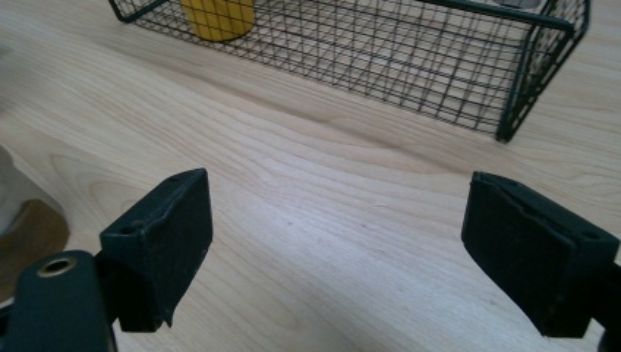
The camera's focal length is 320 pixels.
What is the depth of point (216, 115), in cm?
23.3
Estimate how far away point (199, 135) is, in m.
0.221
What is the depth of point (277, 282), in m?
0.157
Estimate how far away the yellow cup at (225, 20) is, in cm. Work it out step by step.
True size ≈ 5.7 cm
Edges: (189, 20), (254, 20)
Size in pixels = 254 - 189 = 65 px
Depth = focal length · true size / size in pixels = 320 · 5.7 / 65 = 28.1 cm
